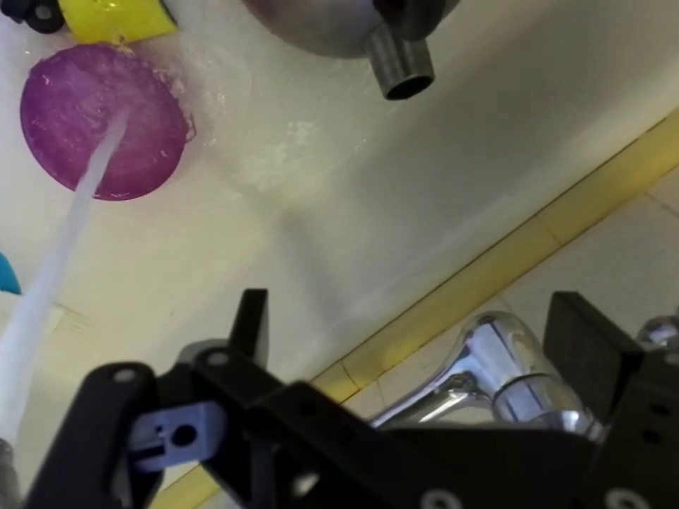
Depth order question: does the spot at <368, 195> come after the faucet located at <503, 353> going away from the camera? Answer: Yes.
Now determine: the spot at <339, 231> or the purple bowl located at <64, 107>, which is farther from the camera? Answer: spot at <339, 231>
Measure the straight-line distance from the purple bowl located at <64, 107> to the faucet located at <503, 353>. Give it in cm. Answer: 34.8
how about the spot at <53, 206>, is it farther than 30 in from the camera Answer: No.
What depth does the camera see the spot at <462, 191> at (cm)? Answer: 39.7
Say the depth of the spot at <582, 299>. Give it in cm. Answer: 15.2
